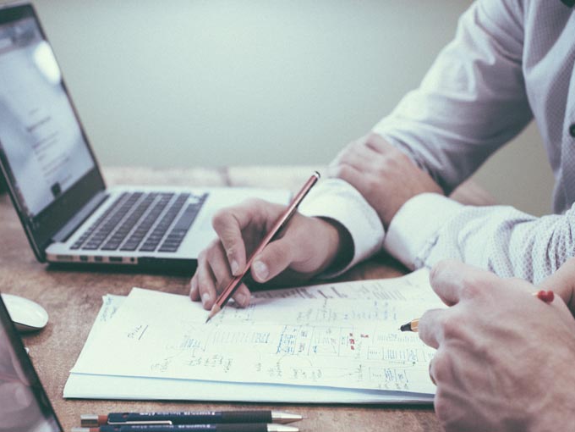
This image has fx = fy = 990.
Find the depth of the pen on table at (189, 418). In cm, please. 62.7 cm.
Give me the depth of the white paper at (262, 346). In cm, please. 70.7 cm.
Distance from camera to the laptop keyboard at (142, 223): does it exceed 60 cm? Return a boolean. True
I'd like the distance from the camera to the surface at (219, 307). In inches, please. 29.7 in.
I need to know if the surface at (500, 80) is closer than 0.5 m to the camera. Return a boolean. False
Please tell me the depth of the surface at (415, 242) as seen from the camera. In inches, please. 34.0 in.
